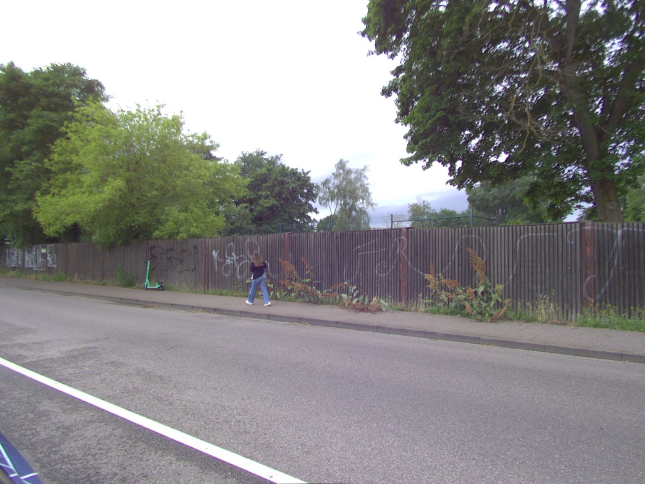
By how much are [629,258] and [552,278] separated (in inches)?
54.1

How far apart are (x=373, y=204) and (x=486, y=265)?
234ft

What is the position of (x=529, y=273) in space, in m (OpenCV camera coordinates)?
(4.54, 0.67, 8.90)

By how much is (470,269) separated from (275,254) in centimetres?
614

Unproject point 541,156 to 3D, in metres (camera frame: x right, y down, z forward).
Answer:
(8.39, -3.19, 15.61)

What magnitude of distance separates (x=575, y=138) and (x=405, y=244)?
32.1ft

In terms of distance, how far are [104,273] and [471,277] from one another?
57.1 ft

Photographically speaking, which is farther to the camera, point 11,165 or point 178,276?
point 11,165

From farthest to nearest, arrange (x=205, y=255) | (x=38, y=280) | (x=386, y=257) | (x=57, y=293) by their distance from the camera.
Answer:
(x=38, y=280) > (x=57, y=293) > (x=205, y=255) > (x=386, y=257)

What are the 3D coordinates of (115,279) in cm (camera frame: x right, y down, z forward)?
(-980, 172, 1889)

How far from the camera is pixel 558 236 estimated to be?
8551 millimetres

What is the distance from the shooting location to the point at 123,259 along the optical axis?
18.6 m

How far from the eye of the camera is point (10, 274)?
25917 mm

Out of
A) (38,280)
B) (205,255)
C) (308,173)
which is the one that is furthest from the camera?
(308,173)

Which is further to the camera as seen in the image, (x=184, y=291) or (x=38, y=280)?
(x=38, y=280)

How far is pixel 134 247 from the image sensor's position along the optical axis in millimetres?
18088

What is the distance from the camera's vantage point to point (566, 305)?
27.8 feet

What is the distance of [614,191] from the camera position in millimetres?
15535

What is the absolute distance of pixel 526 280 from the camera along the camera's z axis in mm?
8971

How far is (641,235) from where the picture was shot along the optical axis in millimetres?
7747

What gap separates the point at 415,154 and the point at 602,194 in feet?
24.1

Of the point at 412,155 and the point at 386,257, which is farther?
the point at 412,155

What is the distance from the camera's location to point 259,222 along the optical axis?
70.5 metres
